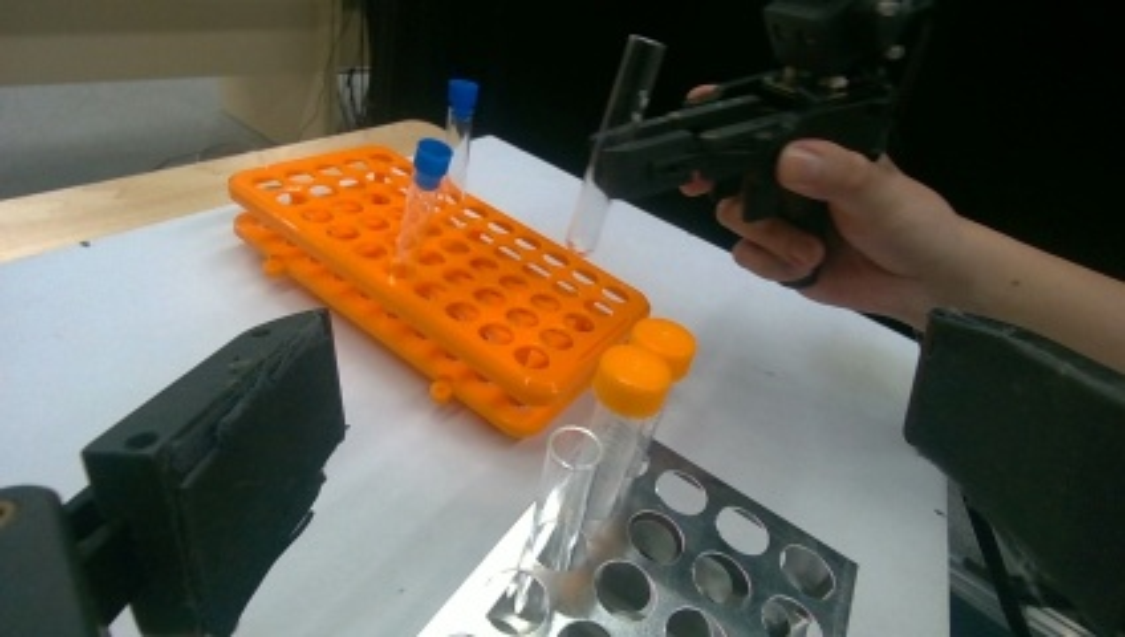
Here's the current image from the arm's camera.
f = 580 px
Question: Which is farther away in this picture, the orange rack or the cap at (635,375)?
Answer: The orange rack

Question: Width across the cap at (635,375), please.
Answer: 2.0 cm

